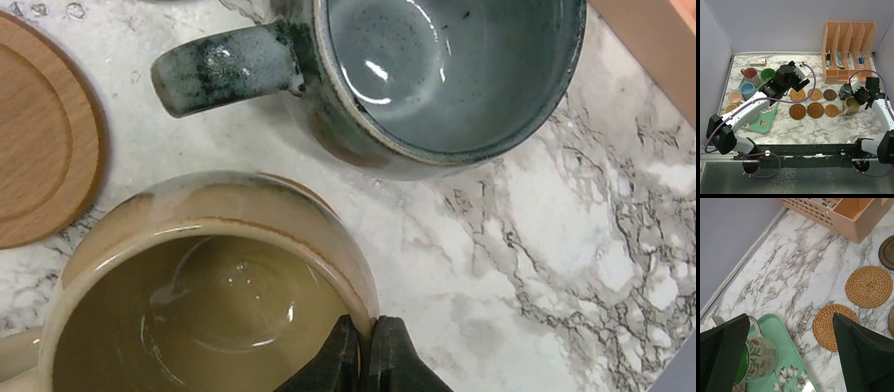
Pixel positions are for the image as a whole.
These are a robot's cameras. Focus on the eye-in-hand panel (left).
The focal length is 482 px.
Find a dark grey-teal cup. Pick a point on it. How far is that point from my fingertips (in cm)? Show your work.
Where the fingertips would meet: at (369, 324), depth ≈ 14.9 cm
Dark grey-teal cup: at (444, 56), depth ≈ 20.5 cm
Ahead = object depth - fingertip depth = 20.5 - 14.9 = 5.6 cm
Right of the fingertips ≈ 3.0 cm
Down from the fingertips ≈ -10.8 cm
Total distance = √(ahead² + right² + down²) = √(5.6² + 3.0² + (-10.8)²) = 12.5 cm
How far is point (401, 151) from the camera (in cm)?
13.3
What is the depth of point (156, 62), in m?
0.13
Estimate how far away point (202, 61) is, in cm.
12.2
